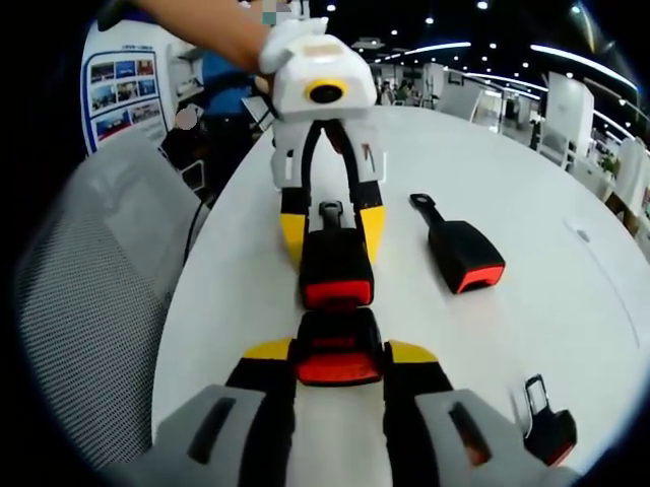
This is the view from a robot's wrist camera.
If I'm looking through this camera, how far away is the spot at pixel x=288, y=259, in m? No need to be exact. ~0.20 metres
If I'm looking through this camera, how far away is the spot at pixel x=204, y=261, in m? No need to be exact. ~0.21 metres
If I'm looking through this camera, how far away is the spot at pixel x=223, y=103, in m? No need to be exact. ~0.71 metres
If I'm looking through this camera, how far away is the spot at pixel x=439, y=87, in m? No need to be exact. ~4.17 metres
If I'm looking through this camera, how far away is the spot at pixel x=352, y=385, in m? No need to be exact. ~0.11 metres
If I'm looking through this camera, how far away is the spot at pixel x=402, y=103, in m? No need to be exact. ~4.63 metres
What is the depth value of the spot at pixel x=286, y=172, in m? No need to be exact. ~0.17 metres
